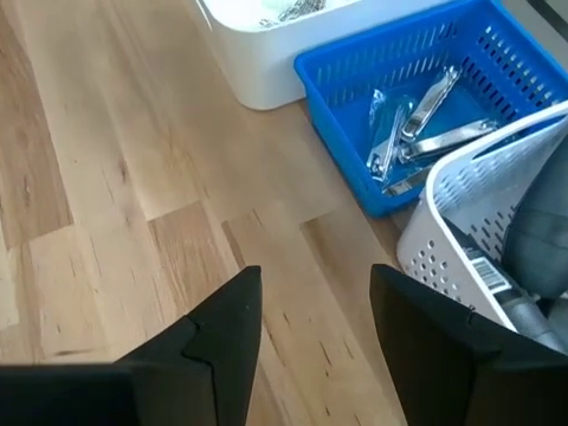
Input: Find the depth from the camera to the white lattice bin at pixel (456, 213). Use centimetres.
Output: 24.6 cm
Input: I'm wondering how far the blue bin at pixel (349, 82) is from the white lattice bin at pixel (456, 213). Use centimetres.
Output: 11.6 cm
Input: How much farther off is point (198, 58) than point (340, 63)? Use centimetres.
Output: 6.0 cm
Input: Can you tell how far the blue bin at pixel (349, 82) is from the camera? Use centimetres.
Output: 27.1 cm
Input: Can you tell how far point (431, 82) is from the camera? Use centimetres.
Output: 29.7 cm
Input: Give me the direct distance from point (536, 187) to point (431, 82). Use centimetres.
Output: 12.8 cm
